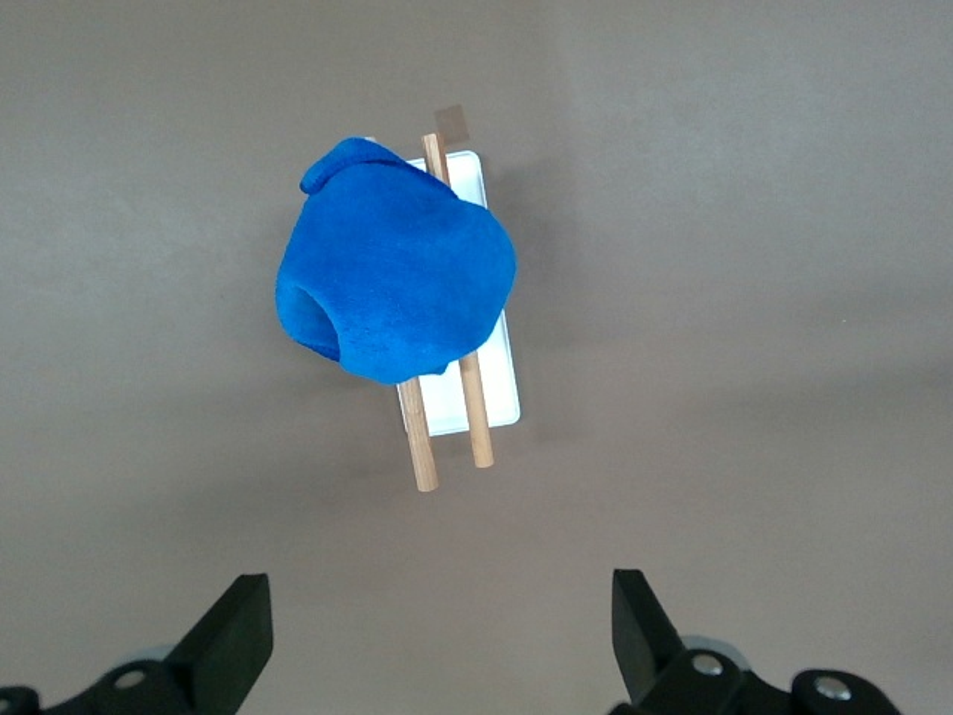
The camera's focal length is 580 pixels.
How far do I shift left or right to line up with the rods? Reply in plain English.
0.7 cm right, more or less.
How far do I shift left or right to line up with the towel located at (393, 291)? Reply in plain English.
4.1 cm left, more or less.
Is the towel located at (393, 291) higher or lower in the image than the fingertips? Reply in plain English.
The towel located at (393, 291) is higher in the image.
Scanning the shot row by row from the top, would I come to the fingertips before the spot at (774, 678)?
Yes.
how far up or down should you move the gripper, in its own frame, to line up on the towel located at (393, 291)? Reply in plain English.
It's 8.9 cm up.
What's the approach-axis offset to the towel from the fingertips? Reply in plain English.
18.0 cm along the approach axis.
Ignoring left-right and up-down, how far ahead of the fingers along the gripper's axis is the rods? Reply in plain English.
26.4 cm.
